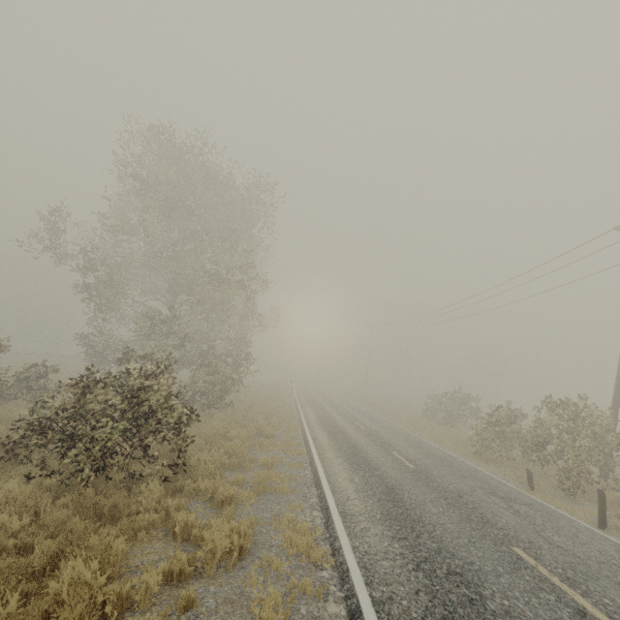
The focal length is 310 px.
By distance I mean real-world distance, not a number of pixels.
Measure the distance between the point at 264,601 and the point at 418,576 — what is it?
2588mm

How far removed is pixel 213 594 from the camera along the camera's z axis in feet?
14.8

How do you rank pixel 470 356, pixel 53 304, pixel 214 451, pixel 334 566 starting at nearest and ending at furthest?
pixel 334 566 → pixel 214 451 → pixel 53 304 → pixel 470 356

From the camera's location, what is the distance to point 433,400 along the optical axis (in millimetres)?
29500

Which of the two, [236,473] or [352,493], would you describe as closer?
[352,493]

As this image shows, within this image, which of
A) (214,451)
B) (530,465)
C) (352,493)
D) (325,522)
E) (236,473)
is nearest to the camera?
(325,522)

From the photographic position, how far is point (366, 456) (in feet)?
40.7

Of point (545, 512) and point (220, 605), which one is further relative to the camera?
point (545, 512)

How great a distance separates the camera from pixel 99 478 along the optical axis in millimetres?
6938

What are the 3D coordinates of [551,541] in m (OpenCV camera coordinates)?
(5.52, 5.27, 7.07)

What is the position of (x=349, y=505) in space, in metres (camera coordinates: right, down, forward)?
(0.98, 4.89, 7.76)

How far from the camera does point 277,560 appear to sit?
5.49m

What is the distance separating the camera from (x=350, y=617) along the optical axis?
4.35 m

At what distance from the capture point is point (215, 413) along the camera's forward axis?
17.4 meters

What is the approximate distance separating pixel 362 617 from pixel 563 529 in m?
6.95

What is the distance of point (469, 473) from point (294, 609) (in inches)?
405

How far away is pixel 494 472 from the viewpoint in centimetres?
1345

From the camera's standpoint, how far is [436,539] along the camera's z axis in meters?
6.47

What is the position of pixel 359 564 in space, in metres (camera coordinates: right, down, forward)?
(0.87, 4.44, 5.41)

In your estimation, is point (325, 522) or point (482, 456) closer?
point (325, 522)
